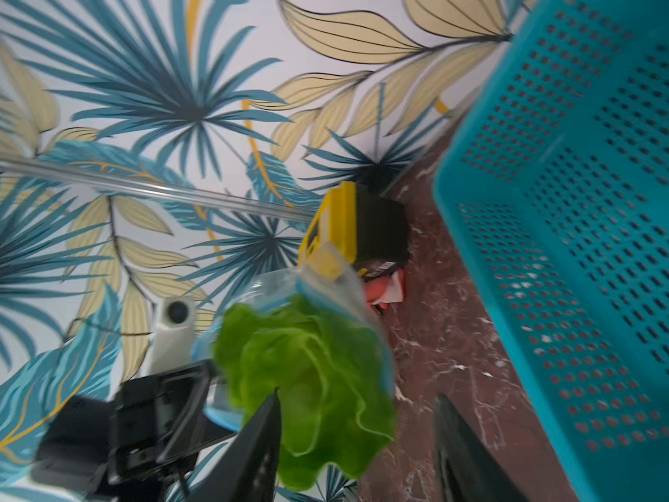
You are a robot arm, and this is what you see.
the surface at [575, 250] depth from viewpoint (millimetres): 285
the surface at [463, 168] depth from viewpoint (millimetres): 336
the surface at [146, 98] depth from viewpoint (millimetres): 574
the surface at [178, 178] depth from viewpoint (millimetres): 816
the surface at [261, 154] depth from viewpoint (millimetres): 705
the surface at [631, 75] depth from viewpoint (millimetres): 253
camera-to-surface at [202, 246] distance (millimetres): 846
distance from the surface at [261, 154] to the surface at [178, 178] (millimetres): 278
